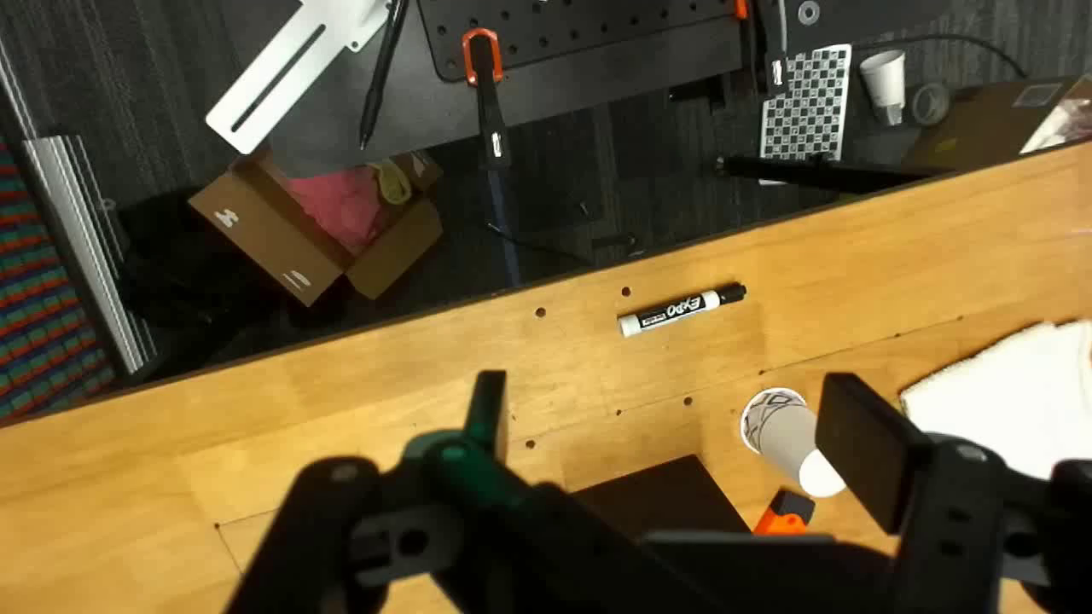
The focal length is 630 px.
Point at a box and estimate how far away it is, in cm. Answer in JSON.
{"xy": [248, 205], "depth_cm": 116.7}
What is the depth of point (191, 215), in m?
1.323
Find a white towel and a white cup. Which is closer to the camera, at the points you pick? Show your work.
White towel: pixel (1007, 399), depth ≈ 65.7 cm
White cup: pixel (885, 66), depth ≈ 144.1 cm
Depths: 65.7 < 144.1
Closer: white towel
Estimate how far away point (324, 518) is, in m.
0.096
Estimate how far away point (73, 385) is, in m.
1.167
